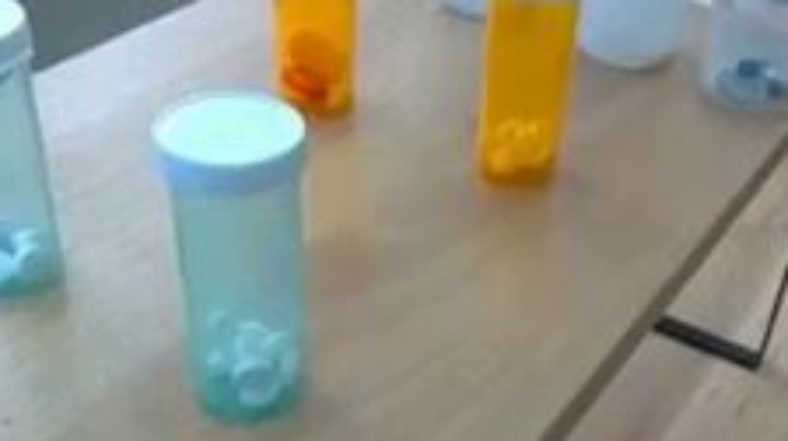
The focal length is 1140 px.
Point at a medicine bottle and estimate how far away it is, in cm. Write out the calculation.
Position in the image: (229, 246)
Opposite edges: (229, 92), (229, 418)
Span in the image = 418 − 92 = 326 px
True span ≈ 6.4 cm
Distance = focal length × true span / span in the image = 1140 × 6.4 / 326 = 22.4 cm
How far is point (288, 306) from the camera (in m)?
0.22
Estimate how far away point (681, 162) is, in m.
0.33
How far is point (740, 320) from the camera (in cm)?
52.1
